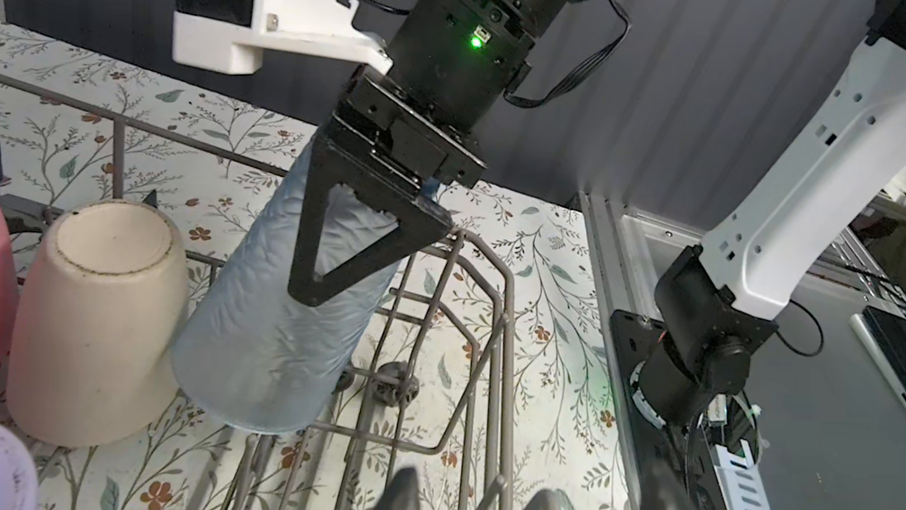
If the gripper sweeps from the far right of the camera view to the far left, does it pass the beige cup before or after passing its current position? after
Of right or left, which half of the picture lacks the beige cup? right
